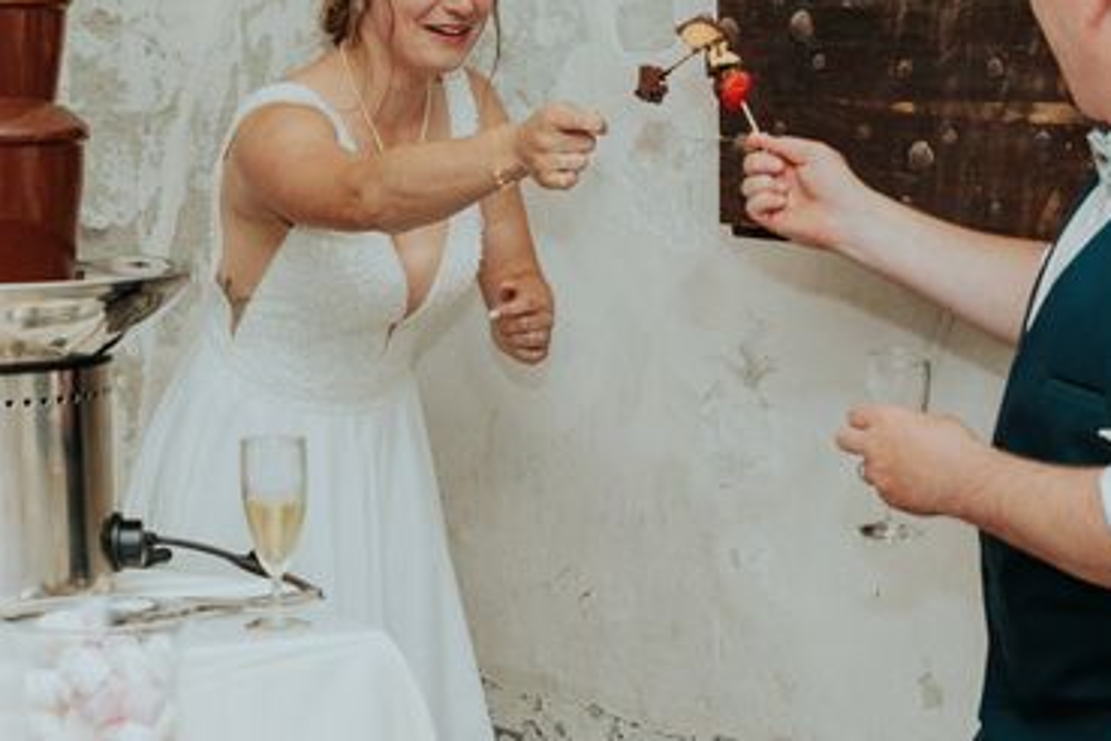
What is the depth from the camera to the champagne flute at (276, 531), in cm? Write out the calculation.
Edge pixels: (271, 434), (279, 628)
Real size parallel to the image plane ≈ 20.5 cm
Size in pixels = √((279 − 271)² + (628 − 434)²) = 194 px
Focal length ≈ 2750 px
Distance = focal length × real size / size in pixels = 2750 × 20.5 / 194 = 290.6 cm
